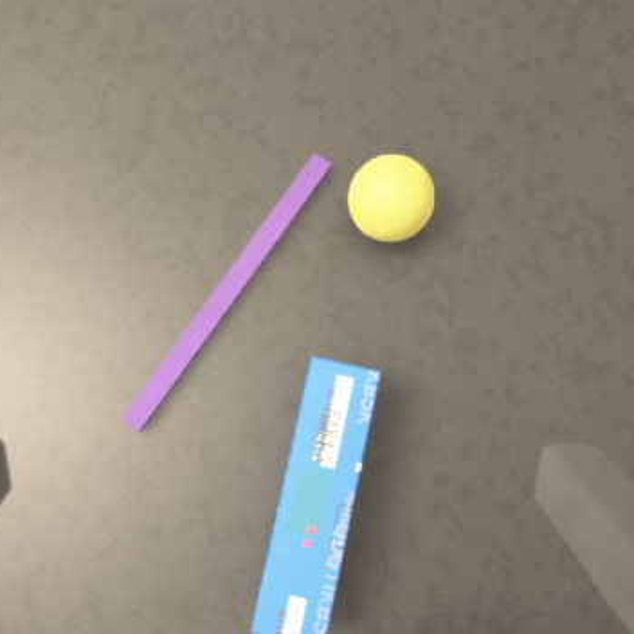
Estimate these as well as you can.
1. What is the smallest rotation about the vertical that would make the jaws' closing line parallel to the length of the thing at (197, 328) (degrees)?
56
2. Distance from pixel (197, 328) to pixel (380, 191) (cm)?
11.4
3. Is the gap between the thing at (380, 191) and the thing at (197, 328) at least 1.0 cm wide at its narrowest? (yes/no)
yes
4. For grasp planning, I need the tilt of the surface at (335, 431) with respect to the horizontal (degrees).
0
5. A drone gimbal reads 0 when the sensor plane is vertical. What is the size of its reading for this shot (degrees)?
79
